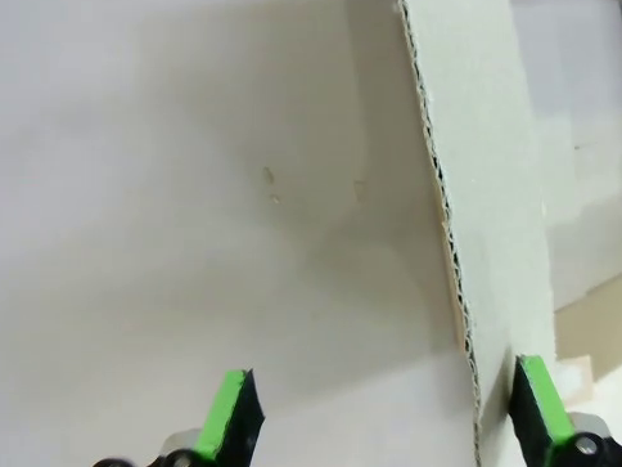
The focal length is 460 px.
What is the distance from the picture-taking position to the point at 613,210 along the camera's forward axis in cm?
33.9

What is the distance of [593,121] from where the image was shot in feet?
1.049

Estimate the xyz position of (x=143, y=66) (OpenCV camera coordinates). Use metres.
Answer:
(-0.097, -0.095, 0.244)

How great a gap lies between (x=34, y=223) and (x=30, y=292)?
42mm

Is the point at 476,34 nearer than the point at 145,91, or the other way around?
the point at 476,34

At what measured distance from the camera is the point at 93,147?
244 millimetres

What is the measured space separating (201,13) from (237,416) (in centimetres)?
22.2

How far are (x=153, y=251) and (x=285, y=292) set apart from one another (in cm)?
8.4

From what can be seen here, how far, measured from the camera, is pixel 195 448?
4.08 inches

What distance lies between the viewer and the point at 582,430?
0.300 feet

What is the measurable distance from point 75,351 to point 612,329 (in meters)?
0.357

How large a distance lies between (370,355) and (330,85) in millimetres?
178

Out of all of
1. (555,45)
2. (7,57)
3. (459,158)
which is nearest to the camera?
(459,158)

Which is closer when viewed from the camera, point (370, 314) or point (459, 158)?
point (459, 158)

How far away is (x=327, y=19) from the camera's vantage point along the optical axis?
0.867 feet

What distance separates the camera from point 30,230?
24.1 centimetres

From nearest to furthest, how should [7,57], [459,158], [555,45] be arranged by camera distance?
1. [459,158]
2. [7,57]
3. [555,45]

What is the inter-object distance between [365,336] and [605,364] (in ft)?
0.523

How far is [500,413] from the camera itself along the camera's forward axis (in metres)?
0.133

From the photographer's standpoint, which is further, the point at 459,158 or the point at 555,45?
the point at 555,45

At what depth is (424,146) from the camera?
11.49 inches

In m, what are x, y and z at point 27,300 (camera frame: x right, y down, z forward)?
(-0.174, 0.038, 0.246)

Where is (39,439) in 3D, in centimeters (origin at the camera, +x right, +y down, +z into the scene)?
(-18.8, 13.5, 25.8)
